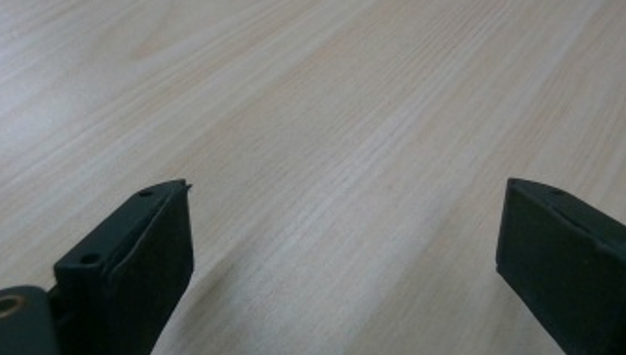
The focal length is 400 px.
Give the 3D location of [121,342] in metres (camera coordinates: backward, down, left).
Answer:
(-0.066, 0.027, 0.031)

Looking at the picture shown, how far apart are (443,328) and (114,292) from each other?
8.3 cm

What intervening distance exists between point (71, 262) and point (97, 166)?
0.086 meters

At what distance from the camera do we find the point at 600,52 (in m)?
0.169

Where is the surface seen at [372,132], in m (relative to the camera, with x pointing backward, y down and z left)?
(-0.144, -0.016, -0.021)

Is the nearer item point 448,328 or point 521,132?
point 448,328

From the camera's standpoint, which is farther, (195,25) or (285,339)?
(195,25)

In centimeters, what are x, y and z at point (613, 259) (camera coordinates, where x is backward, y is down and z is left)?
(-6.4, 1.3, -4.8)

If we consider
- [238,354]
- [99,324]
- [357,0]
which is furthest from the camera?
[357,0]

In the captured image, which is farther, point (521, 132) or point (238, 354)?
point (521, 132)

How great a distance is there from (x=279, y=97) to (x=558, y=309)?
113 mm

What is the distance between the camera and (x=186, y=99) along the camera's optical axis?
0.505ft

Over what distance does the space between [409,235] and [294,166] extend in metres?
0.044

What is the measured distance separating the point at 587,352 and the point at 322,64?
0.129 metres

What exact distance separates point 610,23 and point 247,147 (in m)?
0.173

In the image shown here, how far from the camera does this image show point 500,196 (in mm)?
131

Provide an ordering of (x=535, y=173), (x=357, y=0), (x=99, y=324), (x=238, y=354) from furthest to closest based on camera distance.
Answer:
(x=357, y=0) → (x=535, y=173) → (x=238, y=354) → (x=99, y=324)

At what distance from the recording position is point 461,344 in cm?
10.7

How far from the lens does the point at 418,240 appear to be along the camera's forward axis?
12.2 cm

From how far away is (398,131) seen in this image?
145 mm

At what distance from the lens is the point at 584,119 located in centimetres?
14.9

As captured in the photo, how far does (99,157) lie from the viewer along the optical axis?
140 millimetres

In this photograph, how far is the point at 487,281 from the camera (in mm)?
116
